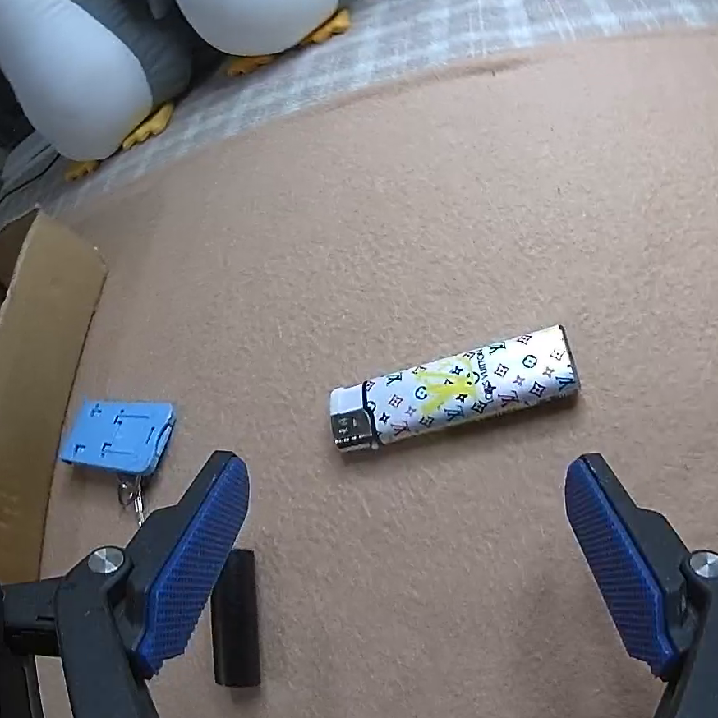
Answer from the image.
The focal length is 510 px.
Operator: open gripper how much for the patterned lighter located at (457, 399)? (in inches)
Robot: 0.9 inches.
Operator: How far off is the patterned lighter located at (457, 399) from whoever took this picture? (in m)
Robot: 0.155 meters.
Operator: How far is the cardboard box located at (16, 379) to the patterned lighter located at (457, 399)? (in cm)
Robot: 23.5 centimeters.
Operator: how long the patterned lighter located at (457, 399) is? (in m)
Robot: 0.082 meters.
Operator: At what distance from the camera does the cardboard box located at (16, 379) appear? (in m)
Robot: 0.216 meters.
